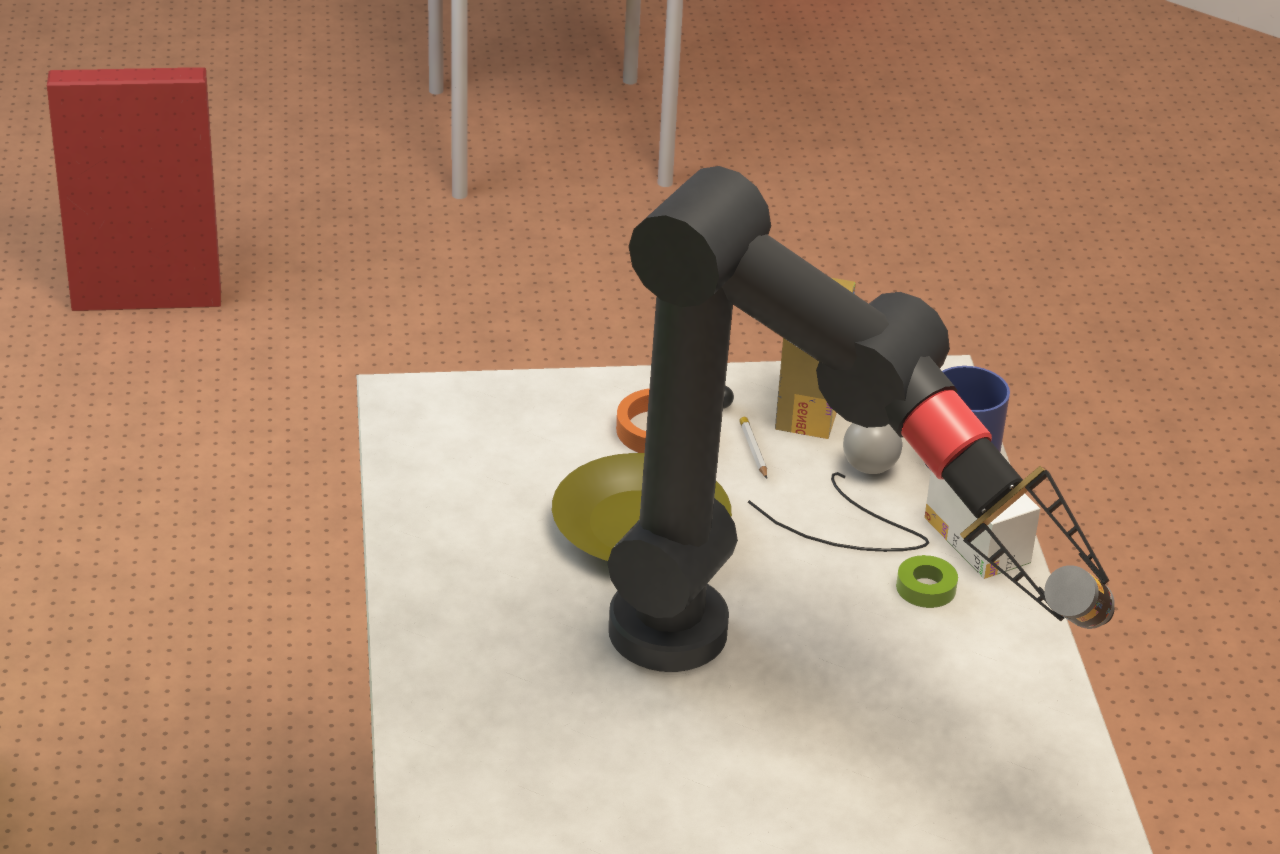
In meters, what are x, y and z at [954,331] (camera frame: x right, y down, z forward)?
(0.537, -0.163, 4.409)

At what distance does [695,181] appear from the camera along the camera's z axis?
2.383m

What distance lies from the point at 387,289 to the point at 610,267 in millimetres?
394

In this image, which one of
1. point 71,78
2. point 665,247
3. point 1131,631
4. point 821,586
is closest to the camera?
point 665,247

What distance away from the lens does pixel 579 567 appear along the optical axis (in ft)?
9.081

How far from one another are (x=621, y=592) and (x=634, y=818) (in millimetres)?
251

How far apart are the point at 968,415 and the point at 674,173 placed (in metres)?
2.397

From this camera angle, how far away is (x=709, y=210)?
7.685ft

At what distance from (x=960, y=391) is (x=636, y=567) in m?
0.544

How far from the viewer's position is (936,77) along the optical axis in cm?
511.1

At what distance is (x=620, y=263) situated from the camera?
14.874 feet

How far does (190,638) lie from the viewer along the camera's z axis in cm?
371.0

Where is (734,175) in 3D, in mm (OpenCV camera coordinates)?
(87, -232, 2387)

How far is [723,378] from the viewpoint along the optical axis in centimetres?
246.7

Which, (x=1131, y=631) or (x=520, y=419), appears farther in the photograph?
(x=1131, y=631)

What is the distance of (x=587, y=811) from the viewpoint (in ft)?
8.136

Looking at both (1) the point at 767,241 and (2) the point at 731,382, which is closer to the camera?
(1) the point at 767,241
